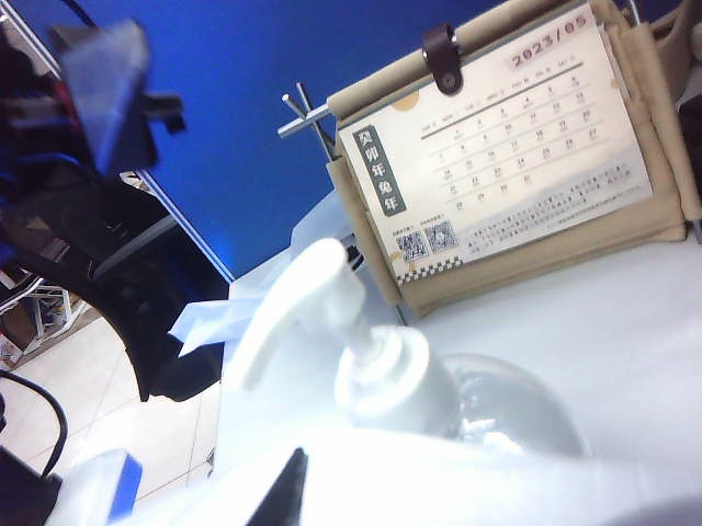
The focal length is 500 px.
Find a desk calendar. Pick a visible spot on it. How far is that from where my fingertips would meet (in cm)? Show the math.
Where the fingertips would meet: pixel (310, 455), depth: about 9.6 cm
Desk calendar: pixel (478, 172), depth: about 30.7 cm
Ahead = object depth - fingertip depth = 30.7 - 9.6 = 21.1 cm
Right of the fingertips: about 8.4 cm
Down from the fingertips: about -9.2 cm
Distance = sqrt(ahead^2 + right^2 + down^2) = sqrt(21.1^2 + 8.4^2 + (-9.2)^2) = 24.5 cm
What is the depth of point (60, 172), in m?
0.220
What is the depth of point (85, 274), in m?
0.908
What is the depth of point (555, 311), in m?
0.294
